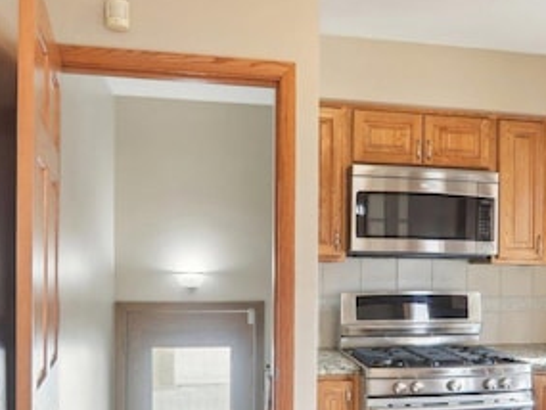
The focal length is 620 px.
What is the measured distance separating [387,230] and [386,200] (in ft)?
0.49

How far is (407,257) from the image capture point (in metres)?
3.19

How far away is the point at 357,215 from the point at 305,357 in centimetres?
81

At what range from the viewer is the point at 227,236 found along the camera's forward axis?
173 inches

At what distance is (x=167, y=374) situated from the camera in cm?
419

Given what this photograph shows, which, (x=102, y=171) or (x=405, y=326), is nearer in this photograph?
(x=405, y=326)

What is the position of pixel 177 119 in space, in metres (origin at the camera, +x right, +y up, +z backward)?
(-0.62, 0.56, -4.49)

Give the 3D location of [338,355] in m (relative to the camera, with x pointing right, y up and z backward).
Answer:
(0.32, -0.74, -2.98)

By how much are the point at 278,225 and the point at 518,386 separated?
51.2 inches

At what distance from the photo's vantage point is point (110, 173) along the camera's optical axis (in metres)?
4.28

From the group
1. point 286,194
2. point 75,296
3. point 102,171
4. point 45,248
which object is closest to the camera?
point 45,248

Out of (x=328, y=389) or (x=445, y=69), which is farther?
(x=445, y=69)

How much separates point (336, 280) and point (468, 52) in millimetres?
1353

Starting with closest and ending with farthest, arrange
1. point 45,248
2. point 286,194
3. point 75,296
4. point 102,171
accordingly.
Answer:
point 45,248 → point 286,194 → point 75,296 → point 102,171

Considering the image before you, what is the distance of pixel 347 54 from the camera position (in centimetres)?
309

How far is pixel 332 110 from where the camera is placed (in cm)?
306

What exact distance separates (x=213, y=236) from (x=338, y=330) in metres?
1.45

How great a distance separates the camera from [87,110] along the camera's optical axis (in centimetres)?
360

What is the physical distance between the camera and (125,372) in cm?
416

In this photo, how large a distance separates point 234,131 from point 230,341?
1468 millimetres

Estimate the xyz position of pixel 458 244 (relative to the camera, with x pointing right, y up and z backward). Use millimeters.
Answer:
(931, -195, -2998)

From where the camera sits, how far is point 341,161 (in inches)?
119

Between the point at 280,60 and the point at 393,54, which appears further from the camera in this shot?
the point at 393,54
